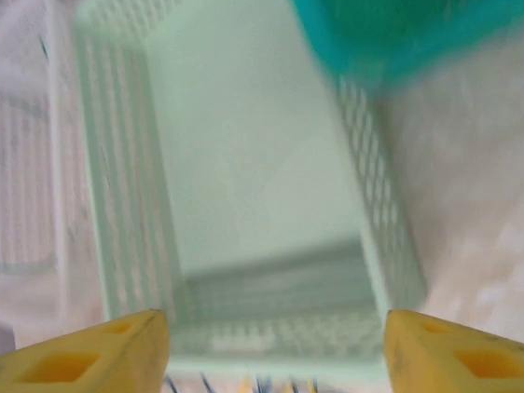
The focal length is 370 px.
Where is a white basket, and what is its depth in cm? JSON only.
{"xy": [34, 236], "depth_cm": 50.9}
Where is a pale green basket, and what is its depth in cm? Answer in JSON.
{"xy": [248, 222], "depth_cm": 32.0}
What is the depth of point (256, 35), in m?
0.315
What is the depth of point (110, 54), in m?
0.381
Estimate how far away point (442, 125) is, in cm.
22.5
